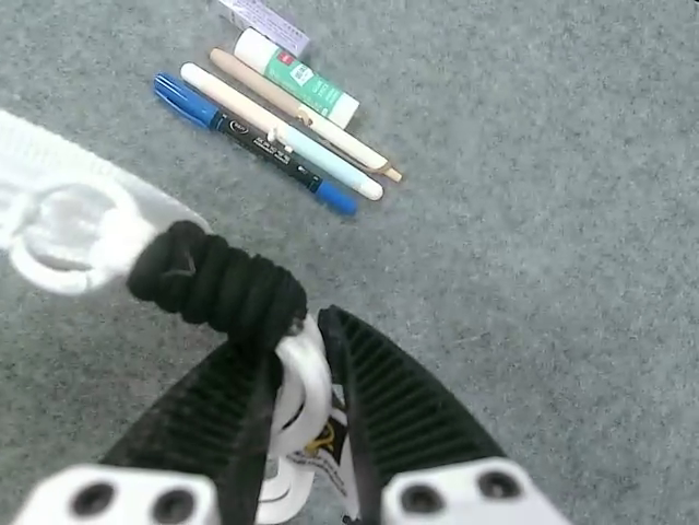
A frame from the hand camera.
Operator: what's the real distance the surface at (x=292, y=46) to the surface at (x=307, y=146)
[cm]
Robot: 6.5 cm or so.
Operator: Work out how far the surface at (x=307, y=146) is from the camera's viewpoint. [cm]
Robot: Maybe 30.7 cm.
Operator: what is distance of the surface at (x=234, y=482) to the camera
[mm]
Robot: Approximately 82 mm.
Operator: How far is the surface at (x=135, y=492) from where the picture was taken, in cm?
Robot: Depth: 7.1 cm.
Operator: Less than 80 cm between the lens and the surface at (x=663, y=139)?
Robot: Yes.
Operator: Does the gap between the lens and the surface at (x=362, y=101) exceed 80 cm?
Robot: No.
